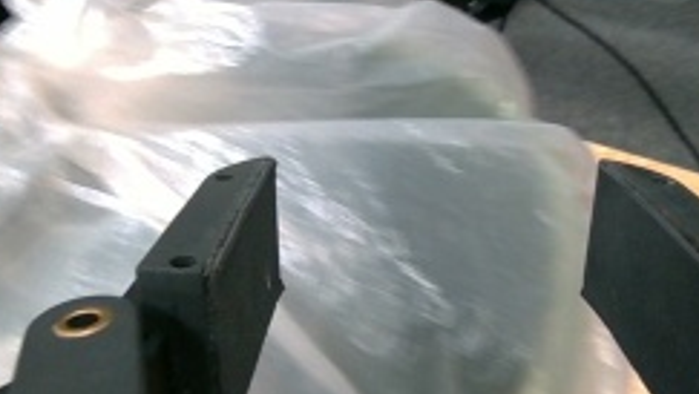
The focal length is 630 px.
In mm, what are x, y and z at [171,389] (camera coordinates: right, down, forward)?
(-21, 22, 75)

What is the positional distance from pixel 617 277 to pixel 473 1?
5.316 feet

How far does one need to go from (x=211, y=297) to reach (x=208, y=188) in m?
0.03

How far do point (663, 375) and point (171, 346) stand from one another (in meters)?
0.06

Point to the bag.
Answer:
(349, 197)

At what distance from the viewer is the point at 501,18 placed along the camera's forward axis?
5.310 feet

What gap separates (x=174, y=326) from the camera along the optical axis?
0.07 metres

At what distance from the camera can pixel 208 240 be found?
0.08 m

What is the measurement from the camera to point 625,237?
0.09 meters

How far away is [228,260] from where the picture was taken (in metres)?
0.08

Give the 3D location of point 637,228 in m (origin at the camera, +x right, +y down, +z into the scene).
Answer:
(0.041, 0.004, 0.087)

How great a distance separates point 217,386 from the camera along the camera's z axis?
7.5 centimetres

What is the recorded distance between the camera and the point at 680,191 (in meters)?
0.09

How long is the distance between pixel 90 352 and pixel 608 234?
73mm

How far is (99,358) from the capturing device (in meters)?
0.06
